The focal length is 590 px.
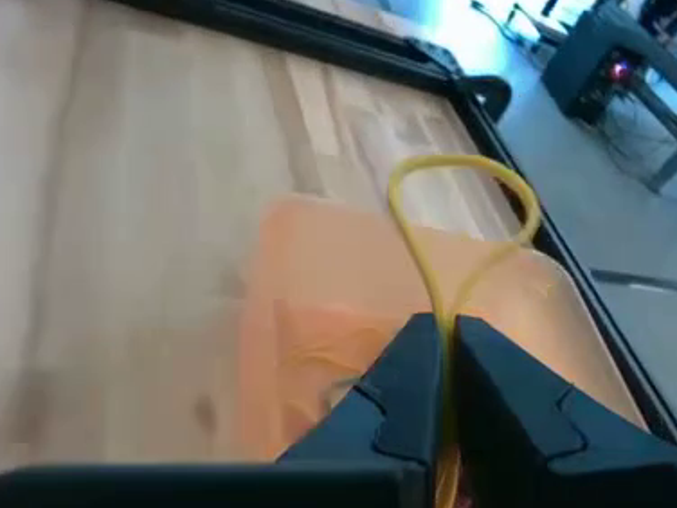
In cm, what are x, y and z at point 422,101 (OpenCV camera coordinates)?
(8.6, -15.5, 59.3)

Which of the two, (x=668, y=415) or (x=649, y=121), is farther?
(x=649, y=121)

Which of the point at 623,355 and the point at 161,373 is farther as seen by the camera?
the point at 623,355

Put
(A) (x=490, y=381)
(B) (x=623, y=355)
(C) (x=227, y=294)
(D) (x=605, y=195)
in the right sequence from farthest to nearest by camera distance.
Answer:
(D) (x=605, y=195)
(B) (x=623, y=355)
(C) (x=227, y=294)
(A) (x=490, y=381)

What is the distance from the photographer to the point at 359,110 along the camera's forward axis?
20.71 inches

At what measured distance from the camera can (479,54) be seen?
353.8cm

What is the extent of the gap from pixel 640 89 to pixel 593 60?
1.221 feet

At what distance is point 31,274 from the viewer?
11.24 inches

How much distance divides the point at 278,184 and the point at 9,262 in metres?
0.169

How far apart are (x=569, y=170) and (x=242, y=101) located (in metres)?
2.700

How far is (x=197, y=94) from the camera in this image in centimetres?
44.2

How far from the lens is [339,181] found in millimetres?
434

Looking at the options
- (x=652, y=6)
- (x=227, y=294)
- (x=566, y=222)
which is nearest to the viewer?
(x=227, y=294)

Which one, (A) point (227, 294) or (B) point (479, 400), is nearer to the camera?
(B) point (479, 400)

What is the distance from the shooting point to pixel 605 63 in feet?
10.747

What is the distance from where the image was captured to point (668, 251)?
2.628 m

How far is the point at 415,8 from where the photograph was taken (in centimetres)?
365.0

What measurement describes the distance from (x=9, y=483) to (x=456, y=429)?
7.4cm

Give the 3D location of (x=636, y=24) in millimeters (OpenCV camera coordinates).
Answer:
(1796, -1386, 3342)

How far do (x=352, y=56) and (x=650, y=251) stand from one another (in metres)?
2.441

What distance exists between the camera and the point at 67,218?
1.034 feet

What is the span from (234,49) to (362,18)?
0.194 metres

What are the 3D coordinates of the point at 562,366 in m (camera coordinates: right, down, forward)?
(0.136, 0.068, 0.344)
